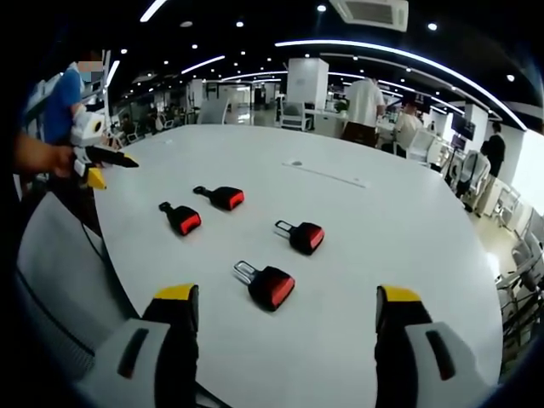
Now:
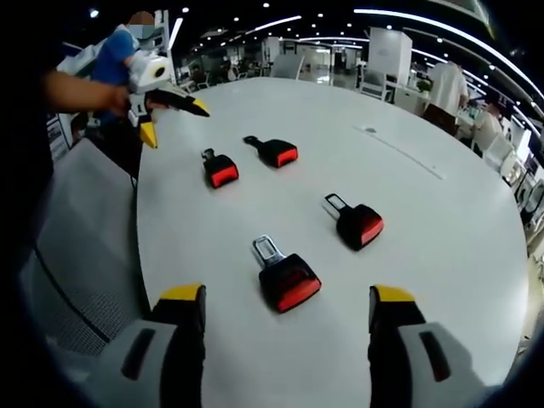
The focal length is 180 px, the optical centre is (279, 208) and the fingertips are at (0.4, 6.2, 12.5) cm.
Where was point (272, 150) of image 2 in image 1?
[222, 196]
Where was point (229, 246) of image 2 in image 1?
[213, 275]
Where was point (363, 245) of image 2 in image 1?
[313, 250]
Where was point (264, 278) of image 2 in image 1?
[253, 287]
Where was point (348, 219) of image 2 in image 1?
[297, 234]
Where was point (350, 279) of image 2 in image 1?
[312, 274]
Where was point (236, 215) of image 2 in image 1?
[209, 252]
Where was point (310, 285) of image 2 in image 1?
[288, 284]
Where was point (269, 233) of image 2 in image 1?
[243, 258]
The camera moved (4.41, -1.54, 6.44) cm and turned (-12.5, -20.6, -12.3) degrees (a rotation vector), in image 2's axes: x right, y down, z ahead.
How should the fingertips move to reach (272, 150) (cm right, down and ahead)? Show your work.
In image 1: (222, 196)
Lens distortion: small
Corrected for the turn = (222, 196) rotated by (12.5, 20.6, 12.3) degrees = (295, 152)
Shift in x = 295 - 272 = 23 px
Pixels from centre = 295 - 279 = 16 px
Depth = (focal length * move right - pixels from centre * move ahead) / shift = (180 * 4.41 - 16 * 6.44) / 23 = (793.8 - 103.04) / 23 = 690.76 / 23 = 30.0 cm
Right of the camera ≈ -1.3 cm
Down from the camera ≈ -10.1 cm
From the fingertips = (right, down, depth) - fingertips = (-1.3, -10.1, 30.0) - (0.4, 6.2, 12.5) = (-1.7, -16.3, 17.5) cm
Between the fingers? no
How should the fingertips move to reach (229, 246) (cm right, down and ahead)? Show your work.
In image 1: (213, 275)
Lens distortion: too large to triangulate
Estimated depth ≈ 21.2 cm
Right of the camera ≈ -6.1 cm
Down from the camera ≈ 4.7 cm
From the fingertips = (right, down, depth) - fingertips = (-6.1, 4.7, 21.2) - (0.4, 6.2, 12.5) = (-6.5, -1.5, 8.7) cm
Between the fingers? no
